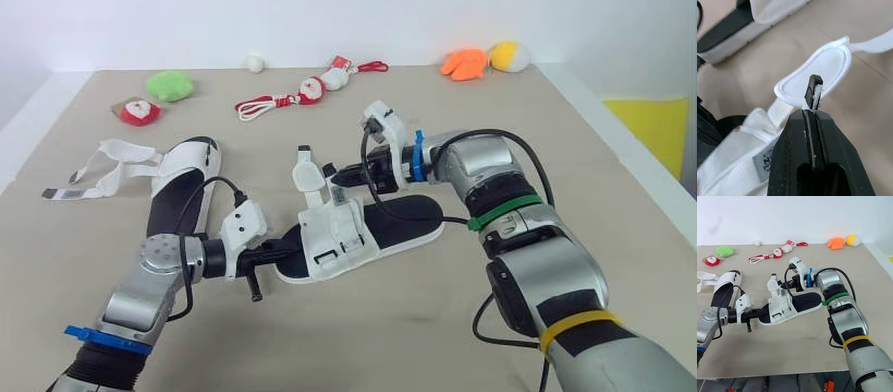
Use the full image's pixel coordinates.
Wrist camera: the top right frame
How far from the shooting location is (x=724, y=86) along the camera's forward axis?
24.8 cm

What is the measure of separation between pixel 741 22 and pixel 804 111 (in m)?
0.23

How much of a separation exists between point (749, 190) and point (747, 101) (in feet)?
0.46

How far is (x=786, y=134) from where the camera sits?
0.227 ft

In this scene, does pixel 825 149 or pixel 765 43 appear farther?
pixel 765 43

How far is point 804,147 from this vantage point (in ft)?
0.20

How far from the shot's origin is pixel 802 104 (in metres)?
0.12

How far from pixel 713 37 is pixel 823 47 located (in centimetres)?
19.5

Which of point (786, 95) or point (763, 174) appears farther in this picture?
point (786, 95)

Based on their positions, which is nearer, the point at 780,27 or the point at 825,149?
the point at 825,149

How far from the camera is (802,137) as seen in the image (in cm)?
6.5

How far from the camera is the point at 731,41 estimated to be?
0.844 ft

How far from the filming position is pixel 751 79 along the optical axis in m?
0.24

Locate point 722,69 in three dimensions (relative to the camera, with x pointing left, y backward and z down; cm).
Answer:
(12.4, -27.2, -4.9)

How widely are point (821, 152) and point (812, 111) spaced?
31mm

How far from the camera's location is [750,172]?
0.10 metres

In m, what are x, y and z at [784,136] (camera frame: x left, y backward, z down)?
(0.005, -0.069, 0.017)

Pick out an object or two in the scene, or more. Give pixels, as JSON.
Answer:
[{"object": "white padded strap", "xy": [826, 67]}]
